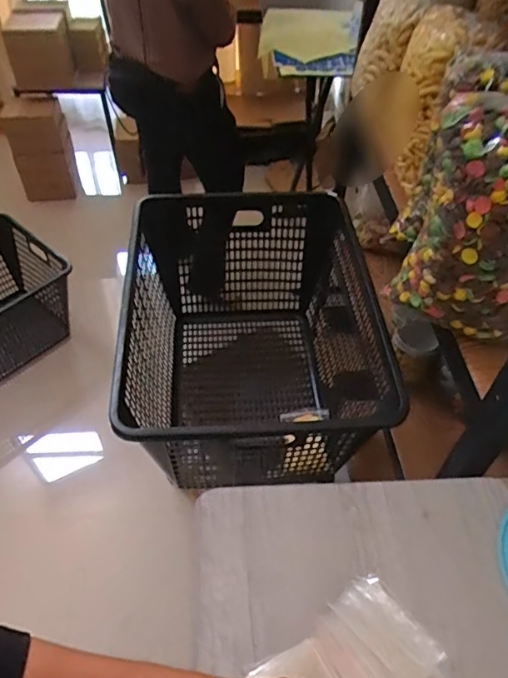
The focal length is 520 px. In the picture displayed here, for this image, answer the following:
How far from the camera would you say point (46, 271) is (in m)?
1.894

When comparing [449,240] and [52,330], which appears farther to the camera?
[52,330]

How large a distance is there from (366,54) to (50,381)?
1.437 m

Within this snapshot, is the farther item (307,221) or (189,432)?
(307,221)

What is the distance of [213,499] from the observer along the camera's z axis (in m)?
0.686

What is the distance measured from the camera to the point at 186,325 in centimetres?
124.6

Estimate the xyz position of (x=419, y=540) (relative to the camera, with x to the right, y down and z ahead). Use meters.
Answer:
(0.207, 0.252, 0.651)

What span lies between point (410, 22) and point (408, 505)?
812 mm

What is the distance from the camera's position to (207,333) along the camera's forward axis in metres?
1.250

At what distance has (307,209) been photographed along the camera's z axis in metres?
1.127

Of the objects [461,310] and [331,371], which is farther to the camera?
[331,371]

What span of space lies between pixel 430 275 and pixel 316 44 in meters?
1.070

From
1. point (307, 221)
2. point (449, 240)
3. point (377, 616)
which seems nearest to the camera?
point (377, 616)

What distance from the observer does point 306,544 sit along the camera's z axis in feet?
2.155

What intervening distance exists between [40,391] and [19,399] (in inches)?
2.99

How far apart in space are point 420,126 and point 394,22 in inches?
9.71

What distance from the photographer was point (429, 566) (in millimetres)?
635

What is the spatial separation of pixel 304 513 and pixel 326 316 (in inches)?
39.46

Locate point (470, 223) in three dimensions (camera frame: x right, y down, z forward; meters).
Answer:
(0.248, -0.132, 0.595)

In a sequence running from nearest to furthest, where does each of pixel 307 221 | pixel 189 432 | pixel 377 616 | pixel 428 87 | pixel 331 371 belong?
pixel 377 616, pixel 189 432, pixel 428 87, pixel 307 221, pixel 331 371

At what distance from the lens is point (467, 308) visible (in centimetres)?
67.4

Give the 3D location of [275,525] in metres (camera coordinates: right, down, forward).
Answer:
(0.028, 0.245, 0.684)

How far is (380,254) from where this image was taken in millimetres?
1402
